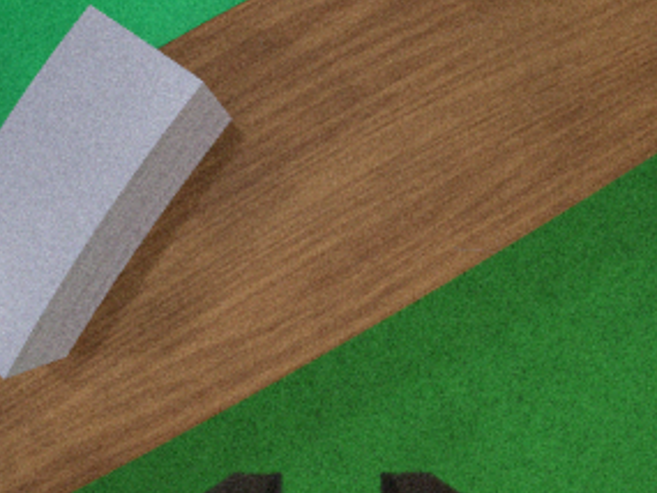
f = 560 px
What's the left/right, up/down, in/out move that gets the jaws onto the block at pixel (x=68, y=194)? A rough figure will do.
9 cm to the left, 7 cm up and 7 cm forward.
To center the point at (x=206, y=215) on the gripper's axis, what sideways and vertical motion is required? A rough figure will do.
Needs 5 cm to the left and 6 cm up to point at the point at (x=206, y=215).
What is the projected distance from the fingertips to the point at (x=206, y=215) along the approach direction? A rough figure will do.
Around 13 cm forward.
Tell me how much farther the gripper must advance to line up with the point at (x=141, y=293). A rough figure will do.
That'd be 12 cm.
What left/right and up/down correction puts the point at (x=141, y=293) dead ahead of the jaws? A rough figure will do.
It needs 8 cm to the left and 3 cm up.
